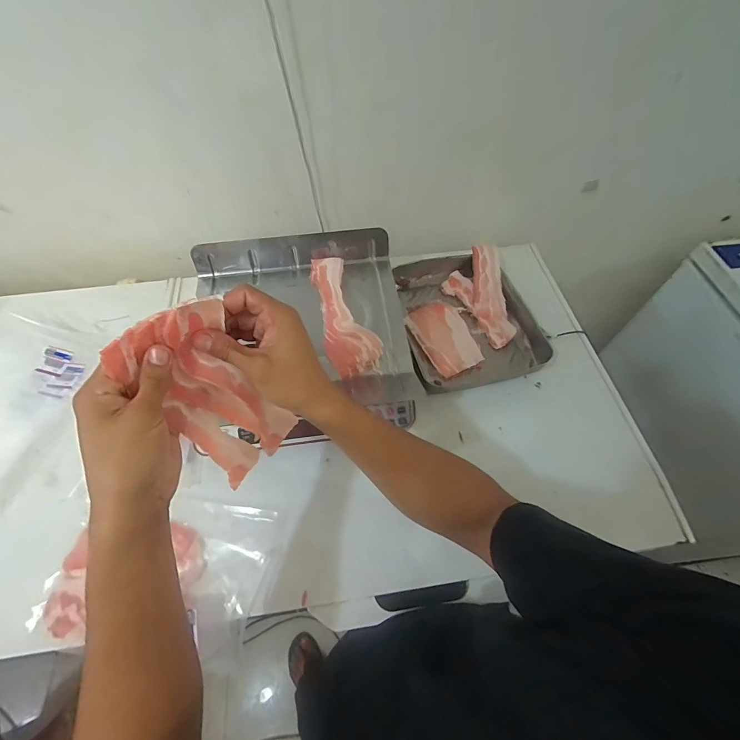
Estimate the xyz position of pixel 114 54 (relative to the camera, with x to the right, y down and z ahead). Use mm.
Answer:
(-405, -500, 578)

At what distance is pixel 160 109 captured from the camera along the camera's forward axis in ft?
2.038

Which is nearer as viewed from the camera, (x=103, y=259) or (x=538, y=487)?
(x=538, y=487)

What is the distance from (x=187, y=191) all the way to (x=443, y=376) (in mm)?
614

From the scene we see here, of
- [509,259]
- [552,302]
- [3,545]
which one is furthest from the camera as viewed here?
[509,259]

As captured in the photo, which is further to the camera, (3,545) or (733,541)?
(733,541)

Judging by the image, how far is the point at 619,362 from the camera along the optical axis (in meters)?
1.130

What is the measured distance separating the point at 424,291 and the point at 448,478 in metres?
0.464

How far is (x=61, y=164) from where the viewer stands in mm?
676

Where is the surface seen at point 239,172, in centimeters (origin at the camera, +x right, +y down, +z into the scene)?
(-25.3, -38.4, 70.9)

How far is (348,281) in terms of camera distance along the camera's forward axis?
0.656m

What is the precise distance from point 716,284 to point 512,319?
49.8 cm

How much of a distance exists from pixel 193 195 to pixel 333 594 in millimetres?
755

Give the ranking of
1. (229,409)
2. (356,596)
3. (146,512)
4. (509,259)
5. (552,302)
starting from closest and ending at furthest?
(146,512) → (229,409) → (356,596) → (552,302) → (509,259)

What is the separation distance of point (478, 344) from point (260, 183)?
21.04 inches

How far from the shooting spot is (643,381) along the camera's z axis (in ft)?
3.515

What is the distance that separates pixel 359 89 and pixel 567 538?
2.399 feet

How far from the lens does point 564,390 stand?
2.138 feet

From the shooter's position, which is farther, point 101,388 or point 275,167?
point 275,167

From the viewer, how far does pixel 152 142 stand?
65.3 centimetres

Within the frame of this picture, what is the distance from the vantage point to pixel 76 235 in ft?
2.560

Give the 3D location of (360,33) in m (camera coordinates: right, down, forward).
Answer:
(-0.014, -0.517, 0.559)

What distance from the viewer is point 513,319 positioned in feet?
2.350
